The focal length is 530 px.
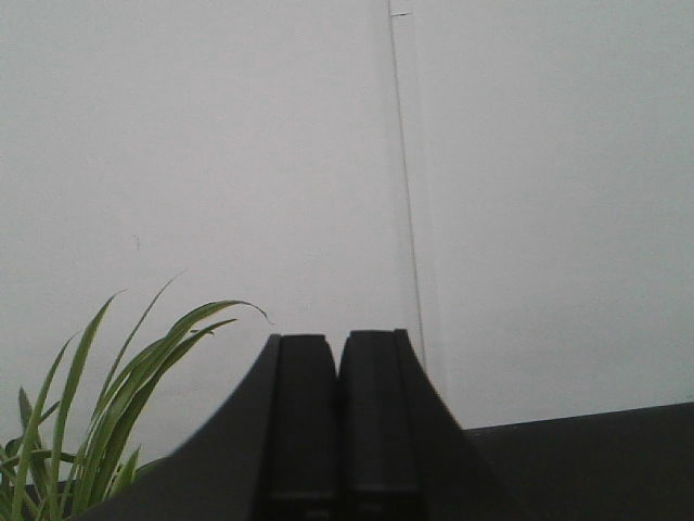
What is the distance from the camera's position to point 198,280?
70.9cm

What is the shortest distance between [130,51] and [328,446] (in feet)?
2.205

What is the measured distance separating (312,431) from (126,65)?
66.7 centimetres

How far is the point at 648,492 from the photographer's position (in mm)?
616

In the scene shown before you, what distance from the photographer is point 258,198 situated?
2.266 feet

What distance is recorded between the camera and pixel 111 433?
0.424m

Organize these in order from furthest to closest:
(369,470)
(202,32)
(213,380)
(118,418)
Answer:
(213,380) > (202,32) > (118,418) > (369,470)

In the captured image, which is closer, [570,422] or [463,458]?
[463,458]

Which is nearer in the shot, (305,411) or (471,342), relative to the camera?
(305,411)

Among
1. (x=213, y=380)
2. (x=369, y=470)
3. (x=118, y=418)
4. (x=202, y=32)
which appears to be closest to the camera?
(x=369, y=470)

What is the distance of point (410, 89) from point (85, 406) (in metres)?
0.609

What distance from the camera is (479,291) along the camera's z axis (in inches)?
28.56

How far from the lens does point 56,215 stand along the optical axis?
68.7 cm

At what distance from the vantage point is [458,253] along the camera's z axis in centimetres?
71.4

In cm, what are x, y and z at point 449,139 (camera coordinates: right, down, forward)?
(14.4, -12.4, 68.4)

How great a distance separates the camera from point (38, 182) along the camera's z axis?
0.678 meters

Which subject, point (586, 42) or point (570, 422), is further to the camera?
point (570, 422)

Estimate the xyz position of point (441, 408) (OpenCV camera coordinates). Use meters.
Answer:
(0.018, 0.029, 0.090)

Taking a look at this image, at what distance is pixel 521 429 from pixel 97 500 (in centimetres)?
57.5

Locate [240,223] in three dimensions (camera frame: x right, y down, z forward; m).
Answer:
(-0.125, -0.018, 0.696)

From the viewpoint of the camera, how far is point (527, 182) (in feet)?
2.291

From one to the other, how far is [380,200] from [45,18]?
1.510 ft

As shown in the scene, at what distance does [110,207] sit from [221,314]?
199 mm
